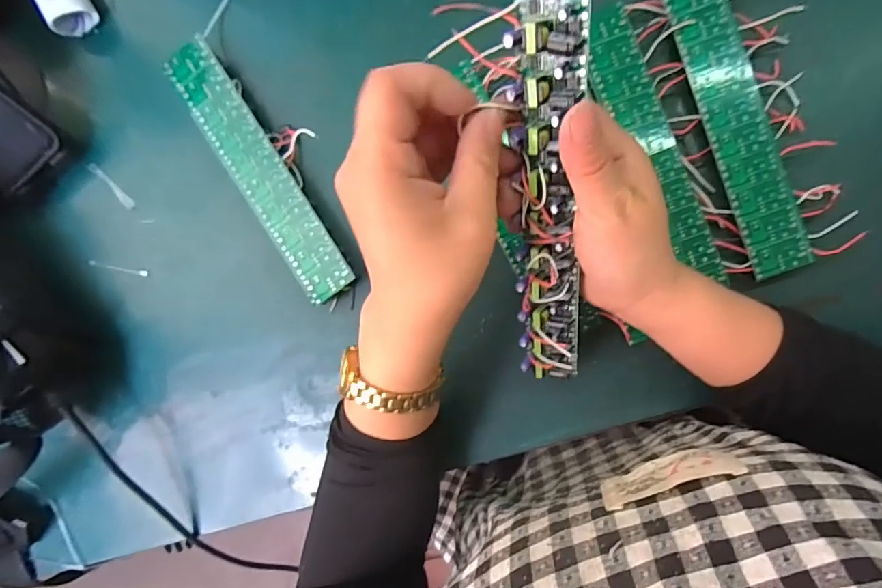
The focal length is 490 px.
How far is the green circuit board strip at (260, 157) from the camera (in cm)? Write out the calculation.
Edge pixels: (180, 47), (334, 296)
Real size ≈ 20.9 cm
Size in pixels = √((334 − 180)² + (296 − 47)²) = 293 px
Distance from the camera = focal length × real size ÷ size in pixels = 490 × 20.9 ÷ 293 = 35.0 cm
